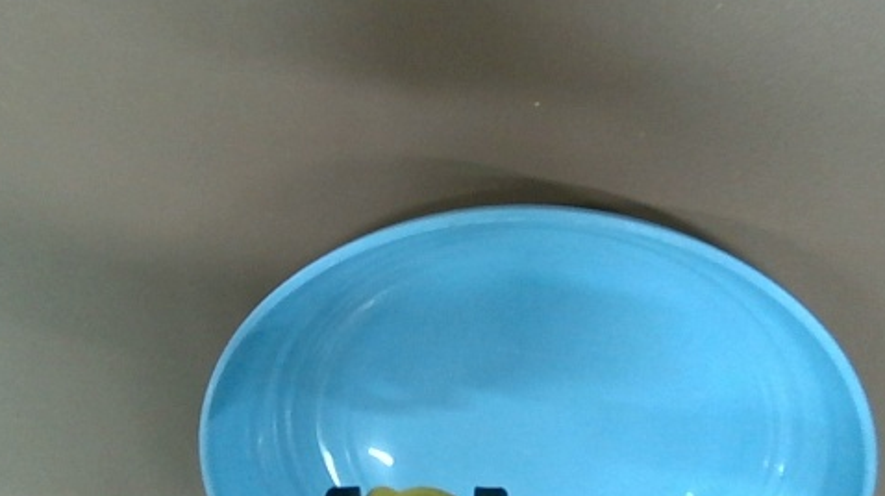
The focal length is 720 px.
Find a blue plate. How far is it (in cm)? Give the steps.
Location: (587, 361)
Opposite edges: (223, 355), (874, 458)
Apparent size = sqrt((874 - 223)^2 + (458 - 355)^2) = 659 px
Physical size ≈ 18.2 cm
Distance = focal length * physical size / apparent size = 720 * 18.2 / 659 = 19.9 cm
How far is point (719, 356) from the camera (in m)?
0.207
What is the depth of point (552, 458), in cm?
23.3
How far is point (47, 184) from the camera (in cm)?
20.4
